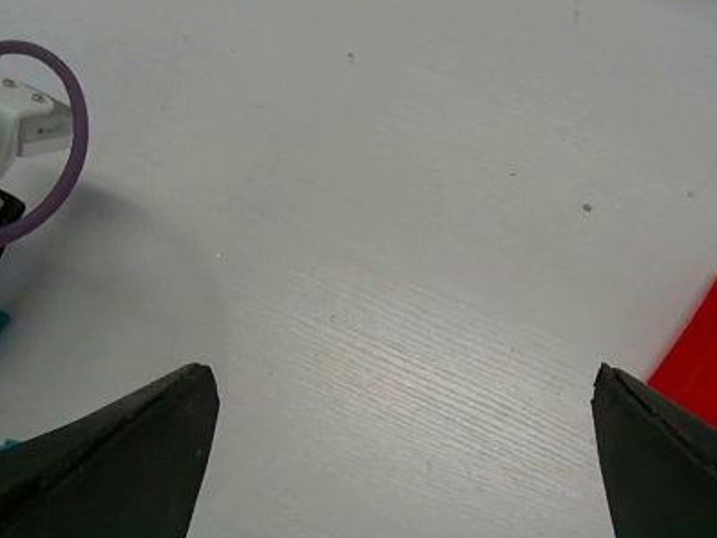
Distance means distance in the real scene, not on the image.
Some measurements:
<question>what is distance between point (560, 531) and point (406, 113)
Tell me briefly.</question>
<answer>From point (560, 531) to point (406, 113) it is 30.2cm.</answer>
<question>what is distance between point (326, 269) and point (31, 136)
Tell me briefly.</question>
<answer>From point (326, 269) to point (31, 136) it is 18.6cm.</answer>
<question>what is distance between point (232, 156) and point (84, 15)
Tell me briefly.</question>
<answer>From point (232, 156) to point (84, 15) it is 17.6cm.</answer>
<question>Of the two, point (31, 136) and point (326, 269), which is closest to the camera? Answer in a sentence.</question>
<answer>Looking at point (31, 136) and point (326, 269), the camera sits closer to point (31, 136).</answer>
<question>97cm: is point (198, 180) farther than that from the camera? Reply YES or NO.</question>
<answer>NO</answer>
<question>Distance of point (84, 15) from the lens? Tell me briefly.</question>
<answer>Along the camera's viewing axis, point (84, 15) is 57.4cm out.</answer>
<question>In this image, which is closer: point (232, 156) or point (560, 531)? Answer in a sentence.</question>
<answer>Between point (232, 156) and point (560, 531), the one that comes first in depth is point (560, 531).</answer>
